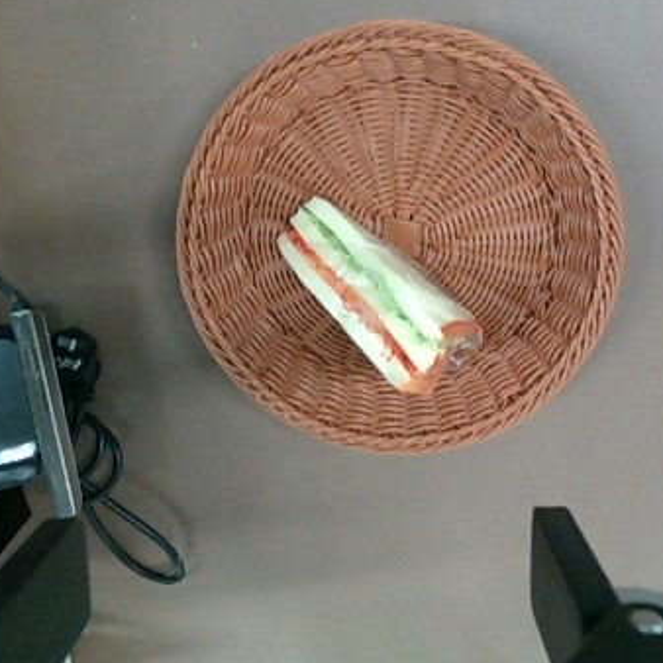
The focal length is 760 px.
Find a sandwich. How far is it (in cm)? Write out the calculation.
Pixel: (403, 322)
Edges: (341, 325), (406, 260)
Apparent size = √((406 - 341)² + (325 - 260)²) = 92 px
Physical size ≈ 5.9 cm
Depth = focal length · physical size / apparent size = 760 · 5.9 / 92 = 48.7 cm
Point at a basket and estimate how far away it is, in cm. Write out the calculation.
Pixel: (420, 126)
Edges: (177, 236), (622, 236)
Apparent size = 622 - 177 = 445 px
Physical size ≈ 29.0 cm
Depth = focal length · physical size / apparent size = 760 · 29.0 / 445 = 49.5 cm
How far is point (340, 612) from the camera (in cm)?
64.5
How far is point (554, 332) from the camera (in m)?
0.533
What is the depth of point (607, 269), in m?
0.501
